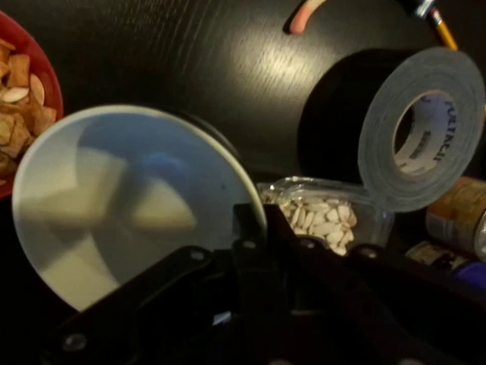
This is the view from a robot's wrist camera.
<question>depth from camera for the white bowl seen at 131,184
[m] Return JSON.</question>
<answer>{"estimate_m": 0.198}</answer>
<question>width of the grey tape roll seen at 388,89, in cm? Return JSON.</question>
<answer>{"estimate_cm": 12.7}</answer>
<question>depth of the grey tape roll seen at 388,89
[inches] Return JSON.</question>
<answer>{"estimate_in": 12.6}</answer>
